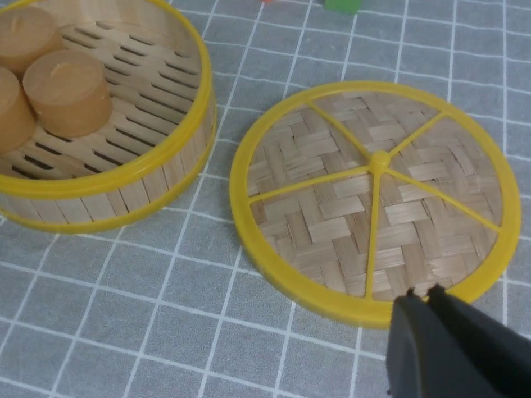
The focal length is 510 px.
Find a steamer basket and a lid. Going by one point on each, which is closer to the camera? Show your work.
Steamer basket: at (83, 184), depth ≈ 36.1 cm
Lid: at (363, 150), depth ≈ 40.2 cm
Depths: 36.1 < 40.2
Closer to the camera: steamer basket
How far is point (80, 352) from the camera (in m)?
0.371
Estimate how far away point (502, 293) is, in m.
0.371
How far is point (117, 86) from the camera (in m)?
0.456
